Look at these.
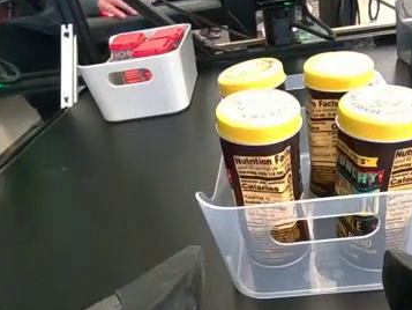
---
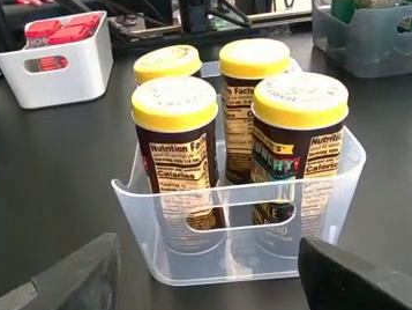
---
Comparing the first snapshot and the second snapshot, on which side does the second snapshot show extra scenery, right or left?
right
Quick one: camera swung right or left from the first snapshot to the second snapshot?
right
